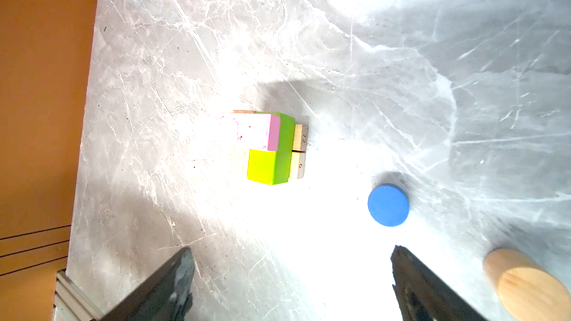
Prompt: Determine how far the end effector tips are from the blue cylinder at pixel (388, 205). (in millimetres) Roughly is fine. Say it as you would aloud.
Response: One hundred four millimetres

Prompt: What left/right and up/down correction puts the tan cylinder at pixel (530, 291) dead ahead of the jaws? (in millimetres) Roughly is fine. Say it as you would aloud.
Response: One hundred thirty-one millimetres right / thirty-five millimetres down

